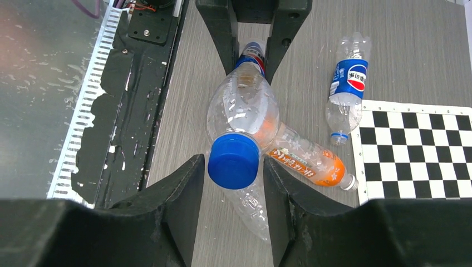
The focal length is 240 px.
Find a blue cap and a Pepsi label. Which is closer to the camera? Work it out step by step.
Blue cap: at (233, 162), depth ≈ 13.7 cm
Pepsi label: at (349, 77), depth ≈ 45.1 cm
Comparison: 13.7 < 45.1
Closer to the camera: blue cap
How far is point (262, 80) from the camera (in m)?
0.192
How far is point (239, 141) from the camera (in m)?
0.142
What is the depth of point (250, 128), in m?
0.166
